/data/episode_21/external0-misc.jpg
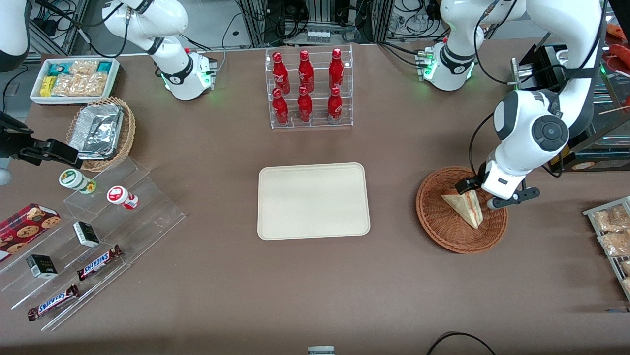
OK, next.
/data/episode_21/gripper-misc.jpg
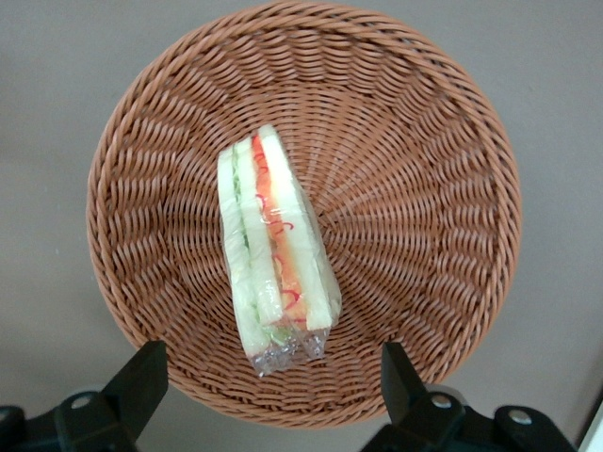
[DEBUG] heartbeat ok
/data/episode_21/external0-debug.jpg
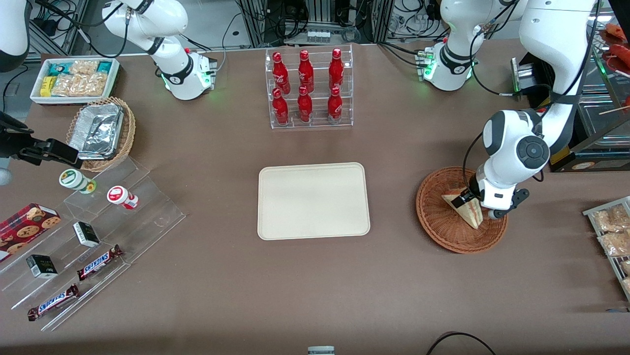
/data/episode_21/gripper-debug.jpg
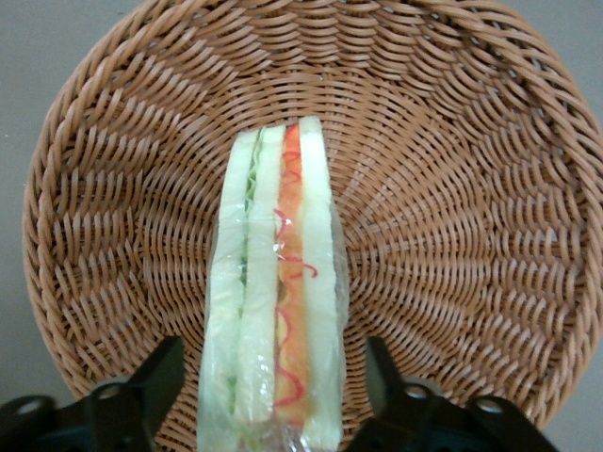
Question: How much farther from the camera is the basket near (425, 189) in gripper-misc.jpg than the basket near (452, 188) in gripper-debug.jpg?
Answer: 0.070 meters.

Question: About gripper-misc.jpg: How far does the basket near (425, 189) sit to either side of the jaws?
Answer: 0.105 meters to the right.

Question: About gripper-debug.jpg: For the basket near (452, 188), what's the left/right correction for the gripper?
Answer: 0.097 meters to the right.

